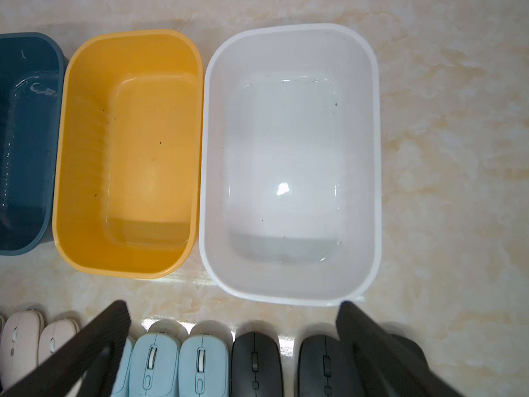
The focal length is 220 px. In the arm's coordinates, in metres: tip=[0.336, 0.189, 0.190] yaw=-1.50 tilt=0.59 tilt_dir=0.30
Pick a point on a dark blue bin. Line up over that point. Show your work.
Dark blue bin: at (3, 109)
Where the gripper would land: (255, 252)
Error right in the picture ≈ -0.365 m
Error up in the picture ≈ 0.182 m
Picture right, in the arm's axes = (cos(yaw), sin(yaw)) = (cos(-1.50), sin(-1.50)) = (0.071, -0.997)
Picture up, in the arm's axes = (-sin(yaw), cos(yaw)) = (0.997, 0.071)
Move = error right * picture right + error up * picture up = -0.365 * (0.071, -0.997) + 0.182 * (0.997, 0.071) = (0.156, 0.377) m
Goal = tip + move = (0.336, 0.189) + (0.156, 0.377) = (0.492, 0.566) m
Length of the move = sqrt(0.156^2 + 0.377^2) = 0.408 m
Lined up before the move (within 0.02 m)? 0.408 >= 0.02, so no
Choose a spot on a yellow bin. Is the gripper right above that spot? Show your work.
Yellow bin: at (131, 127)
Where the gripper would land: (255, 252)
Error right in the picture ≈ -0.168 m
Error up in the picture ≈ 0.152 m
Picture right, in the arm's axes = (cos(yaw), sin(yaw)) = (cos(-1.50), sin(-1.50)) = (0.071, -0.997)
Picture up, in the arm's axes = (-sin(yaw), cos(yaw)) = (0.997, 0.071)
Move = error right * picture right + error up * picture up = -0.168 * (0.071, -0.997) + 0.152 * (0.997, 0.071) = (0.140, 0.178) m
Goal = tip + move = (0.336, 0.189) + (0.140, 0.178) = (0.476, 0.367) m
Length of the move = sqrt(0.140^2 + 0.178^2) = 0.226 m
Lined up (within 0.02 m)? 0.226 >= 0.02, so no
